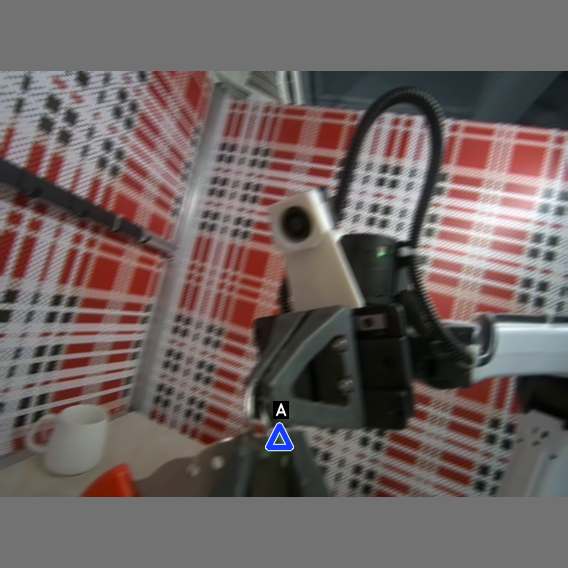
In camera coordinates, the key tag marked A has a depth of 3.4 in.
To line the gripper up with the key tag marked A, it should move 0.1 in right and 0.4 in up.
